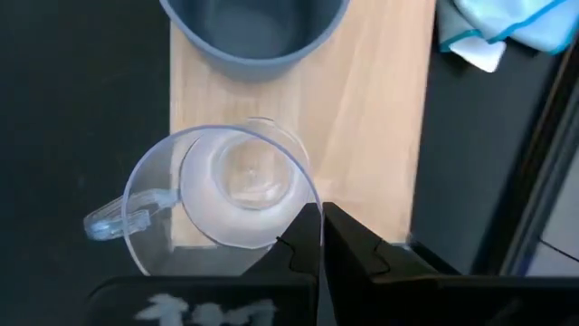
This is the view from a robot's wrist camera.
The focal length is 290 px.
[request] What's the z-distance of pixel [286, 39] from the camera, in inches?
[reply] ~8.2 in
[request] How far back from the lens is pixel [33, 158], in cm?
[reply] ~23.7 cm
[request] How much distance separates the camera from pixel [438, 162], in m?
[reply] ~0.304 m
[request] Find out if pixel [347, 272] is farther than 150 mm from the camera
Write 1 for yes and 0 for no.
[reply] 0
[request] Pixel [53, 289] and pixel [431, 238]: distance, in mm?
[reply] ~367 mm
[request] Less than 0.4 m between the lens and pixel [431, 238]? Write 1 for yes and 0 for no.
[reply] 1
